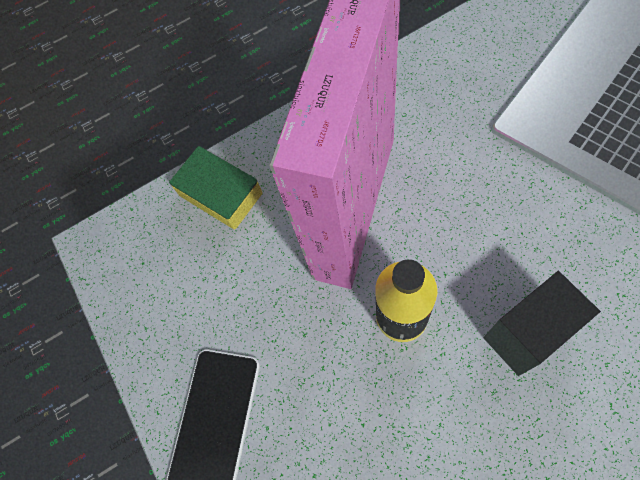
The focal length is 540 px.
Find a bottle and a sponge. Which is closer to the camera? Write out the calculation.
Bottle: pixel (404, 300), depth ≈ 52.1 cm
Sponge: pixel (216, 187), depth ≈ 70.3 cm
Compare the depths: 52.1 < 70.3
Closer: bottle
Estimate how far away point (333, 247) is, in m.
0.55
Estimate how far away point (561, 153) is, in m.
0.70
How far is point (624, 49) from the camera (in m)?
0.75
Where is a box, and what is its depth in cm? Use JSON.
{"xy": [340, 135], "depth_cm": 41.5}
